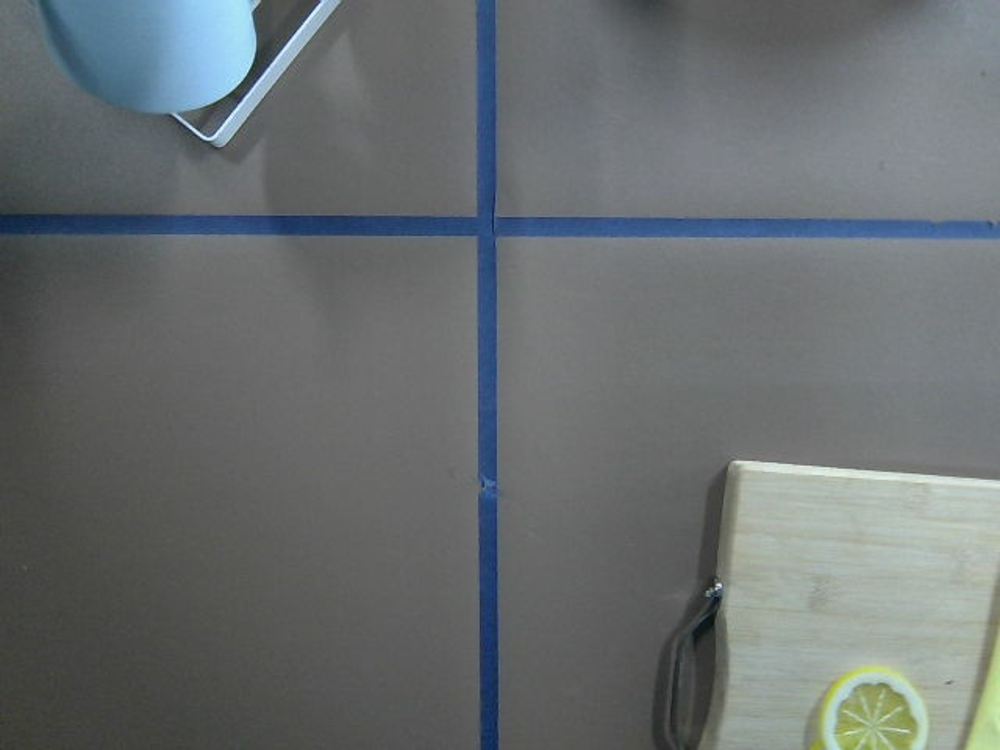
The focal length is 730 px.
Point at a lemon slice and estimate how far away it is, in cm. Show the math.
Location: (872, 710)
Edge pixels: (822, 708), (925, 708)
Size in the image = 925 − 822 = 103 px
Physical size ≈ 5.4 cm
Distance = focal length × physical size / size in the image = 730 × 5.4 / 103 = 38.3 cm
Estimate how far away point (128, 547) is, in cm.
37.5
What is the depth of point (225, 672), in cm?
38.1
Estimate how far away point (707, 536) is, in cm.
38.6
